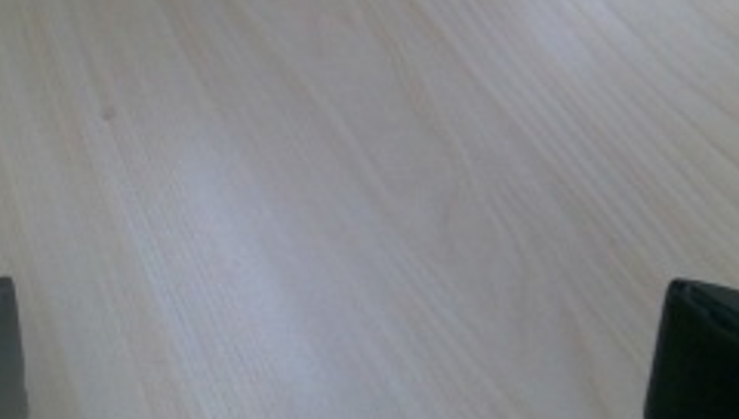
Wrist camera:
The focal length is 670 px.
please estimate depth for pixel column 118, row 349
Approximately 7.6 inches.

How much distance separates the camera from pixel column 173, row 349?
Approximately 7.7 inches.

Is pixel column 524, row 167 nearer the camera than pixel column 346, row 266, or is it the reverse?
Pixel column 346, row 266.

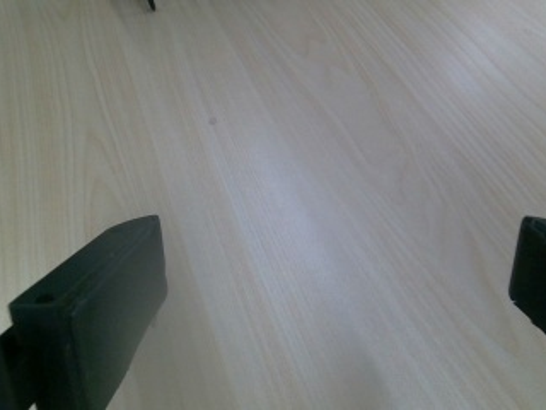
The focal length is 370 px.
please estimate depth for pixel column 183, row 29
Approximately 12.2 inches.

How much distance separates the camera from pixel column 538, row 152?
Approximately 9.0 inches.

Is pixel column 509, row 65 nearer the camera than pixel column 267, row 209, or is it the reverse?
Pixel column 267, row 209.

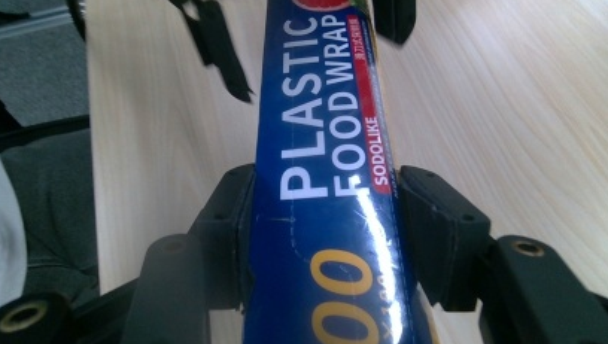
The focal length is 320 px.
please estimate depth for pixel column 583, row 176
Approximately 10.6 inches.

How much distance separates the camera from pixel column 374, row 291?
Approximately 2.9 inches.

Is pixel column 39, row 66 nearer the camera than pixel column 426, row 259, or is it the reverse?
Pixel column 426, row 259.

